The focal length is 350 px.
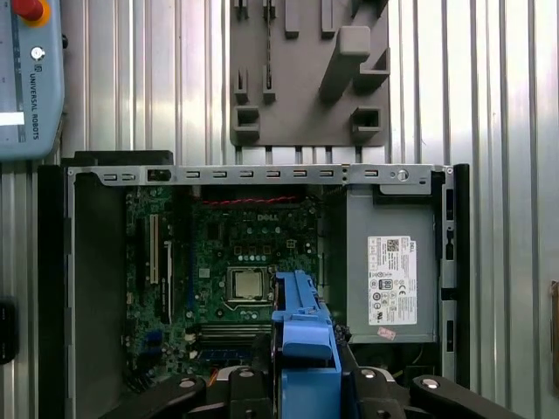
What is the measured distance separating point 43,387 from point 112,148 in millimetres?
286

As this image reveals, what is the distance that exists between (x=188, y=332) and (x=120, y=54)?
1.218ft

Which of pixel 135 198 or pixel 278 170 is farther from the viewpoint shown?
pixel 135 198

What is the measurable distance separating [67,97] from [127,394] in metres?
0.391

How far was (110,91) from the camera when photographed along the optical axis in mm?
453

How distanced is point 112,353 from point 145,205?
176mm

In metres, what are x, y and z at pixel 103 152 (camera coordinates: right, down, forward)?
(-0.163, -0.057, 0.317)

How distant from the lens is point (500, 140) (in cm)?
46.0

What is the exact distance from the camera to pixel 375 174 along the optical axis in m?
0.288

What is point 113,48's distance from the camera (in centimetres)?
45.4

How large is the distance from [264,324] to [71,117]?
371 mm

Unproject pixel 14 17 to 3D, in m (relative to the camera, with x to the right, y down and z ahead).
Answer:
(-0.317, -0.234, 0.410)

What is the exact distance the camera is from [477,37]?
46.1 centimetres

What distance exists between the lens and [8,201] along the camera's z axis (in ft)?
1.483

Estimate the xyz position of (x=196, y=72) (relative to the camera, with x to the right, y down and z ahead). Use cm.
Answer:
(-11.0, -18.6, 45.4)

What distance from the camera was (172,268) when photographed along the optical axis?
36.7 cm

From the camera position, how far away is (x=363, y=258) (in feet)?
0.986

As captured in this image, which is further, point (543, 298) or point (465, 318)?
point (543, 298)

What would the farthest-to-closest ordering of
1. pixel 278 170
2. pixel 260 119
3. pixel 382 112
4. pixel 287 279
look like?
pixel 260 119
pixel 382 112
pixel 278 170
pixel 287 279

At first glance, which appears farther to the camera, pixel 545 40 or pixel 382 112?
pixel 545 40

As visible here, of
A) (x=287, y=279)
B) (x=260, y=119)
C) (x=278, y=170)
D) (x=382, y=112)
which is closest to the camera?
(x=287, y=279)

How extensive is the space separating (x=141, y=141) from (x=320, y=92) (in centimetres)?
24.3

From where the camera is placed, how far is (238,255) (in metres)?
0.437
